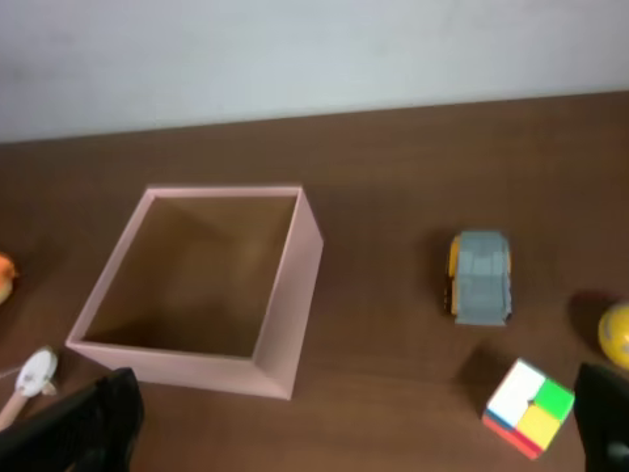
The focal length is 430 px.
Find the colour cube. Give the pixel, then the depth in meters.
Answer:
(530, 405), 0.321 meters

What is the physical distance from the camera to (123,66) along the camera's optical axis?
656 millimetres

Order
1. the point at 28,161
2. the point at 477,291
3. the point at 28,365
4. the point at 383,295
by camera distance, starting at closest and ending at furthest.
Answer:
the point at 477,291
the point at 383,295
the point at 28,365
the point at 28,161

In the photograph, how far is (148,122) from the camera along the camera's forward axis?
743mm

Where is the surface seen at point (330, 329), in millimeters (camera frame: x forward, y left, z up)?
(453, -18, -100)

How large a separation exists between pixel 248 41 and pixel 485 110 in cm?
34.5

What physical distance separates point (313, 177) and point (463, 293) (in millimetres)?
286

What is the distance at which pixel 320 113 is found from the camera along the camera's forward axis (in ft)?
2.191

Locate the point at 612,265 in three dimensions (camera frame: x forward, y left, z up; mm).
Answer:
(415, -308, -31)

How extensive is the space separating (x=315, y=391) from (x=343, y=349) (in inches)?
1.97

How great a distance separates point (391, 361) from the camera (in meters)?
0.417

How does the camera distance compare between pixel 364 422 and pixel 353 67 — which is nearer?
pixel 364 422

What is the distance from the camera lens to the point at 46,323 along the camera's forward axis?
0.554 metres

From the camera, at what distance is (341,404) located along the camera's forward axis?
15.96 inches

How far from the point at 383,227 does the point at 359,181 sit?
8.5 cm

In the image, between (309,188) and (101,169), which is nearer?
(309,188)

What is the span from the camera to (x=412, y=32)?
53.9 centimetres

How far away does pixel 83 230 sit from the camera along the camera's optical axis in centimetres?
63.9
